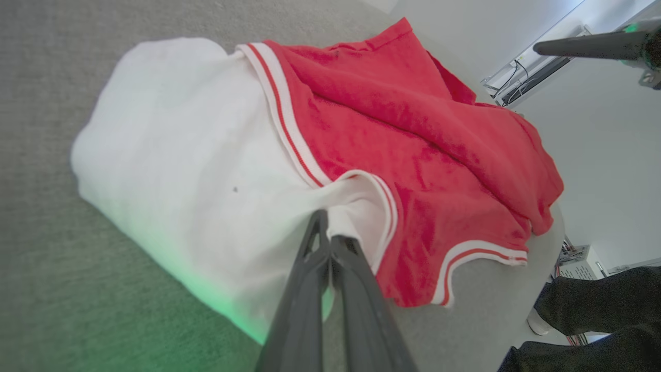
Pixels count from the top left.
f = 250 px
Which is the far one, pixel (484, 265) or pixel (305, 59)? Pixel (484, 265).
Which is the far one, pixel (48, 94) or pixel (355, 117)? Pixel (355, 117).
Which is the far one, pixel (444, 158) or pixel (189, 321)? Pixel (444, 158).
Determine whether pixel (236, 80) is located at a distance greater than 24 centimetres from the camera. No.
